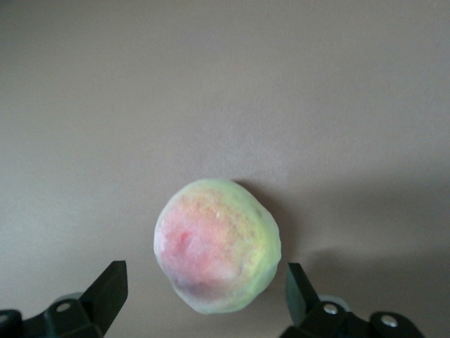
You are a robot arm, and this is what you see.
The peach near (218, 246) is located 27 mm from the end effector's fingertips.
